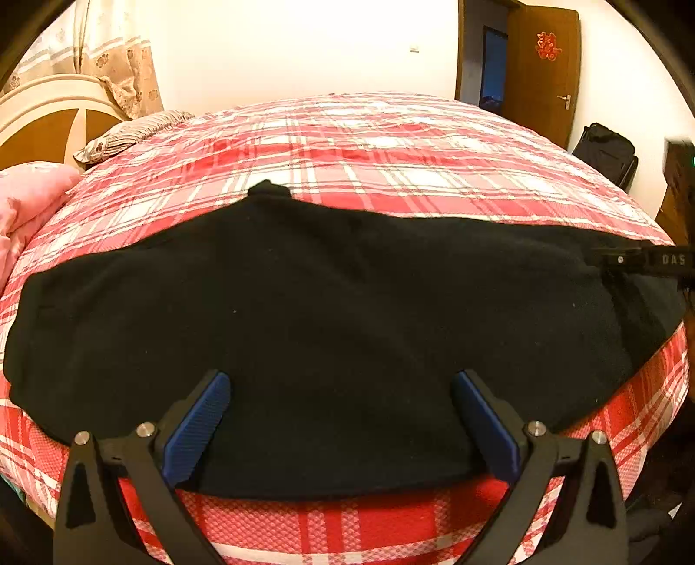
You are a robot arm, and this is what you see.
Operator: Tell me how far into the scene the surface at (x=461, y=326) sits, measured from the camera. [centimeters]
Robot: ~11.4 cm
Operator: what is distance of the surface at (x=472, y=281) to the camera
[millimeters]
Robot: ~128 mm
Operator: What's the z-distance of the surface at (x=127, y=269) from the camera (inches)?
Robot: ~5.2 in
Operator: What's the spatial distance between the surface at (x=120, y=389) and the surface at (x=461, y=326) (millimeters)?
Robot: ~163 mm
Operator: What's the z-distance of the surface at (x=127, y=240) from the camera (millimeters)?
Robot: ~188 mm
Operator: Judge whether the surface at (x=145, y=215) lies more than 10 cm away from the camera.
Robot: yes
